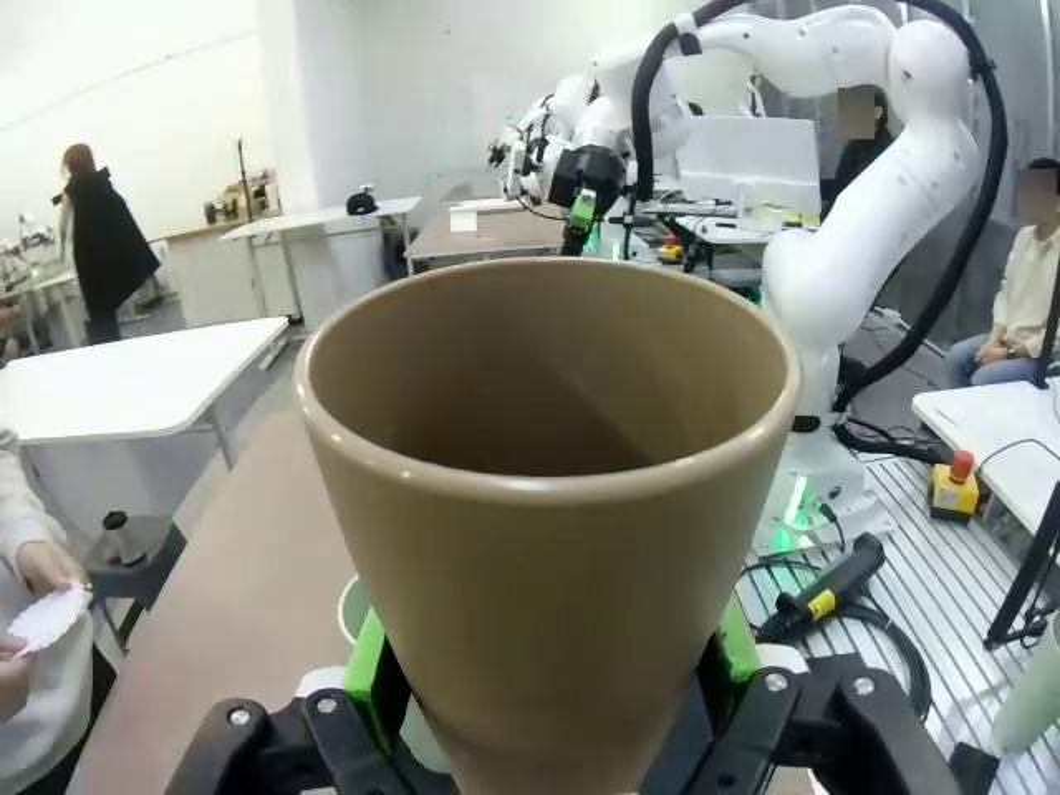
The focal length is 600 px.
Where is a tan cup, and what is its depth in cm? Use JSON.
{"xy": [547, 434], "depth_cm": 13.5}
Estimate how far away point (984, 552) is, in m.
0.68
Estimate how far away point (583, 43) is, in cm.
425.8
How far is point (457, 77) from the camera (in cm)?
431.5
